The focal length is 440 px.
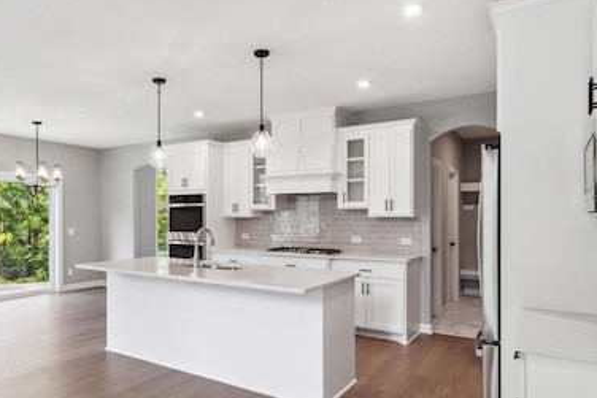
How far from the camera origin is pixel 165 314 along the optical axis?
3845mm

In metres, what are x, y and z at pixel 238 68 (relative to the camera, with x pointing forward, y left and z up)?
(4.05, 0.56, 1.16)

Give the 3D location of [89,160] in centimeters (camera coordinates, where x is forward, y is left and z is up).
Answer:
(817, 404, 73)

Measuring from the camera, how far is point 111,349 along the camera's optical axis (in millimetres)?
4158

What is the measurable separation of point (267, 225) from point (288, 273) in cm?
286

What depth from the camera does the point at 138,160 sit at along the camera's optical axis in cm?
790

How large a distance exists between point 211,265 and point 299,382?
1.41 metres

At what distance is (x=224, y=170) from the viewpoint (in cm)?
638

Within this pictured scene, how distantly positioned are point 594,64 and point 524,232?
2.65 ft

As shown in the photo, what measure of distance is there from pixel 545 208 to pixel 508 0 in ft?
3.53

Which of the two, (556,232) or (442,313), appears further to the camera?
(442,313)

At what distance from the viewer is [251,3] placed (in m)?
2.84

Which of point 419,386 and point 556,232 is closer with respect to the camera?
point 556,232

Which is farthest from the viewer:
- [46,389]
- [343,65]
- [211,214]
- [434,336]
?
[211,214]

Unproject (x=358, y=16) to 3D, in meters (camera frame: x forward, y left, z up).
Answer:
(3.10, -0.37, 1.20)

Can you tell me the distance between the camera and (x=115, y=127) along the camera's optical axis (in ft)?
21.1

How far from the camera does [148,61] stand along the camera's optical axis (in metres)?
3.75

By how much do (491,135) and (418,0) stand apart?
19.3ft

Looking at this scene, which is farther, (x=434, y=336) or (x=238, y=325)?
(x=434, y=336)

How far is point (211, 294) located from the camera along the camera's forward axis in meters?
3.57

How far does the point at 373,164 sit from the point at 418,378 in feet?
7.98

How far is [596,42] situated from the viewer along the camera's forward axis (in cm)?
218

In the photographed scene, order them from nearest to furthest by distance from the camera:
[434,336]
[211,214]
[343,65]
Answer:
[343,65] → [434,336] → [211,214]
